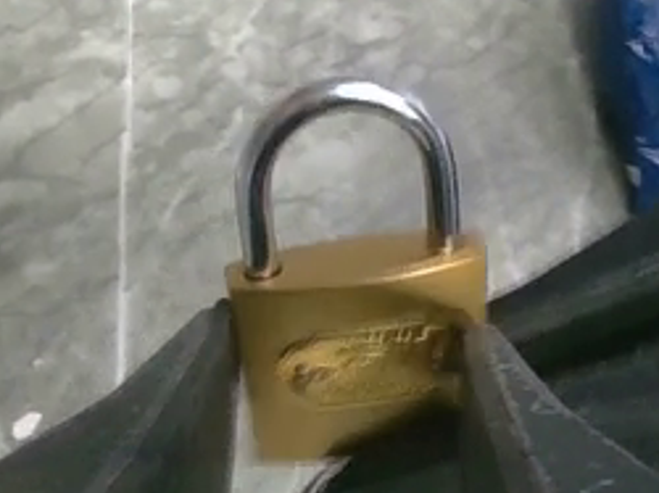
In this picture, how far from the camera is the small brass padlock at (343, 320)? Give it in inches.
6 in
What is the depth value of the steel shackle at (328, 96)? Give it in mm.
138 mm
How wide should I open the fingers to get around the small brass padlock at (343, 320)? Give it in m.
0.04 m
